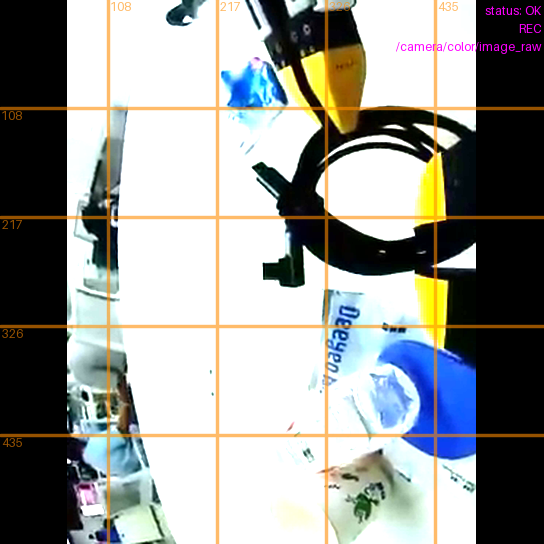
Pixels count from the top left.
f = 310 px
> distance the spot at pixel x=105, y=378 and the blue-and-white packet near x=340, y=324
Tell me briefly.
Looks like 1.939 m.
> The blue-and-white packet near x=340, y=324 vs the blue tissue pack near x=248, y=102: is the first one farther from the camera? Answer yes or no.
No
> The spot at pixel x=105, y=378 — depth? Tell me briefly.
About 1.686 m from the camera.
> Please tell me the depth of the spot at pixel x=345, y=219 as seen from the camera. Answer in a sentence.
It's roughly 0.257 m from the lens.
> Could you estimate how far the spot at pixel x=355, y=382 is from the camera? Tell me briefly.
Maybe 0.179 m.
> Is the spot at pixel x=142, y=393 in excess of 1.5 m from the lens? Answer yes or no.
No
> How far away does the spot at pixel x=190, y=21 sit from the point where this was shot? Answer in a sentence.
That's 0.741 m.
